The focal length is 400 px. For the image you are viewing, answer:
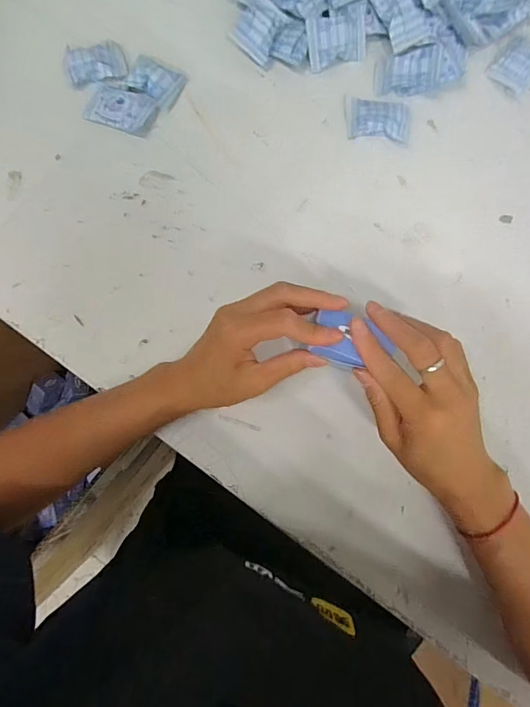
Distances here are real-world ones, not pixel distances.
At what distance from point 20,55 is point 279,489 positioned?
50.0 cm

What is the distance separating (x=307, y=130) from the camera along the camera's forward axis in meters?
0.41

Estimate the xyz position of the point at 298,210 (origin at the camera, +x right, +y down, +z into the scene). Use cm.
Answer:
(3.3, -14.1, 39.6)

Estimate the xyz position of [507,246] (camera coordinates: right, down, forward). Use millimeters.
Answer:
(243, -107, 402)

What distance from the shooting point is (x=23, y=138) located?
38.9 centimetres

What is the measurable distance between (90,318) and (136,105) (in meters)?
0.21

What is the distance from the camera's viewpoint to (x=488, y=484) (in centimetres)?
29.3

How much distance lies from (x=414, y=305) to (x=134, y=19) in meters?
0.42

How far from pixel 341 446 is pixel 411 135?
32.0cm

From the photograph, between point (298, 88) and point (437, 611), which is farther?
point (298, 88)

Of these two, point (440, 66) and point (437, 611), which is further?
point (440, 66)

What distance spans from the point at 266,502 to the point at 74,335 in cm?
23.2

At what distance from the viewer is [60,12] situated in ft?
1.36

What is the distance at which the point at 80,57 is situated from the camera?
1.271ft

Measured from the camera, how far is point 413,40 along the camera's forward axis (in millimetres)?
410

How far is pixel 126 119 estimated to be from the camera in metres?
0.39

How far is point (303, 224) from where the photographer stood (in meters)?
0.39

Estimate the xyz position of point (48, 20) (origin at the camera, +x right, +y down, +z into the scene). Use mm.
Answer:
(-223, -343, 413)

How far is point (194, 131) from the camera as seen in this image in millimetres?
406

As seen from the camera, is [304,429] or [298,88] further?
[298,88]

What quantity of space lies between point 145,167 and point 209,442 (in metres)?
0.27
